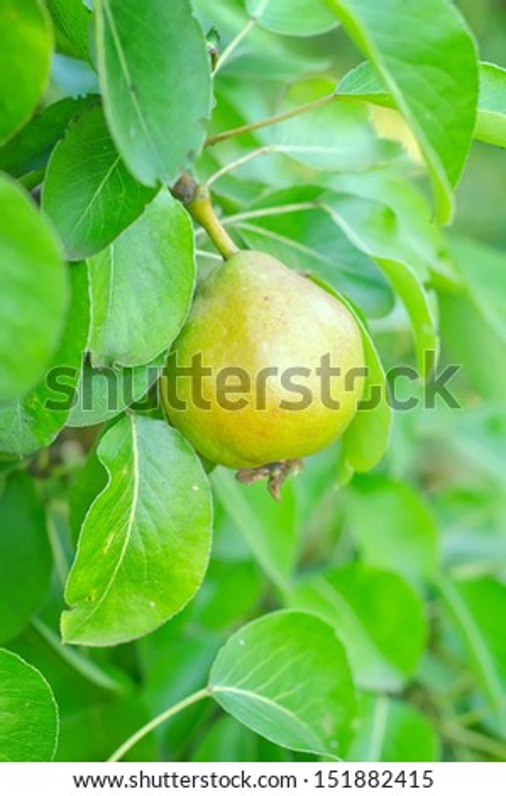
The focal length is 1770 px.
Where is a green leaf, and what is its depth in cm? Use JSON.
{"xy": [139, 537], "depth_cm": 49.5}
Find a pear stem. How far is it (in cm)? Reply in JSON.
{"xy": [205, 214], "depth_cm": 51.5}
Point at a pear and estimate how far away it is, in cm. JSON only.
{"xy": [263, 366], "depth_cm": 48.3}
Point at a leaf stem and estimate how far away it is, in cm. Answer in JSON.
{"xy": [273, 119], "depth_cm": 51.9}
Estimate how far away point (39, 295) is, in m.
0.39
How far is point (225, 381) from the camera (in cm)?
48.8
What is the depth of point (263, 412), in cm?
48.5
